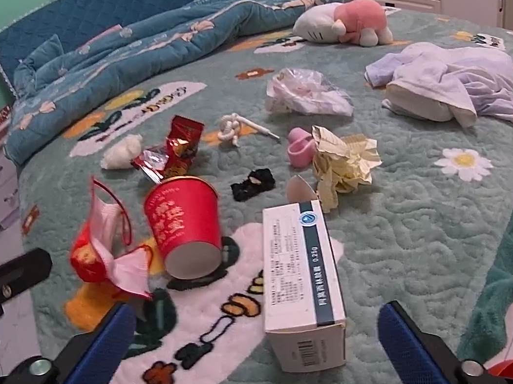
Query: Suppose the pink clip at (298, 145) gets carried past the cup at (185, 223) to its far side. Would it go left or right across the image?
Result: left
Query: If the arm must approach the cup at (185, 223) from the side without crossing over the plush toy at (343, 18) in the image, should it come from the left or right?
Result: left
Query: Imagine walking toward the camera from a point far beyond both objects along its line of sight. Which would you reach second, the plush toy at (343, 18) or the pink clip at (298, 145)?
Result: the pink clip
Query: If the arm drove the camera straight at either of the pink clip at (298, 145) or the cup at (185, 223) at the same speed, which would leave less time to stop before impact?
Result: the cup
Query: In a Cartesian frame with y pointing up over the image, would subtracting the y of the plush toy at (343, 18) from the y of the cup at (185, 223) give a positive or negative number?
Result: negative
Query: Which is safer from a crop that removes the top part of the photo, the plush toy at (343, 18) or the pink clip at (298, 145)?
Result: the pink clip
